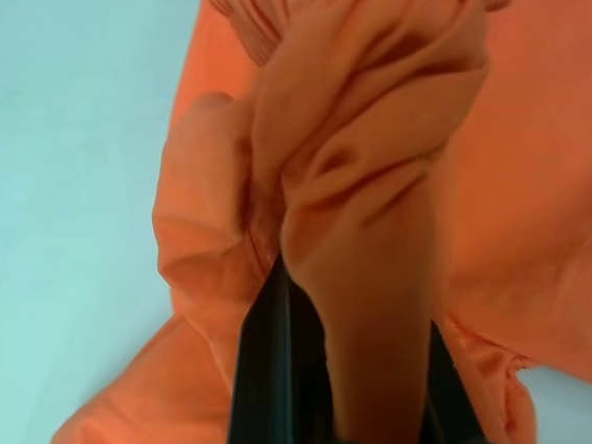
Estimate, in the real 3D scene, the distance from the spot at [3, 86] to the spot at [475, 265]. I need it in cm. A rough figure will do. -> Somewhere around 28 centimeters.
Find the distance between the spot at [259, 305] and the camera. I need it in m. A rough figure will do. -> The depth is 0.07 meters.
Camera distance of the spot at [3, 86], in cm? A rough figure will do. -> 24 centimeters, roughly.
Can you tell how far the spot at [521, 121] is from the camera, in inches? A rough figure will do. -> Estimated at 6 inches.
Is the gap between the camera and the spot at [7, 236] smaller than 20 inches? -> yes
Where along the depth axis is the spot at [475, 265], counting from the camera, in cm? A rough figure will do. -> Estimated at 16 centimeters.
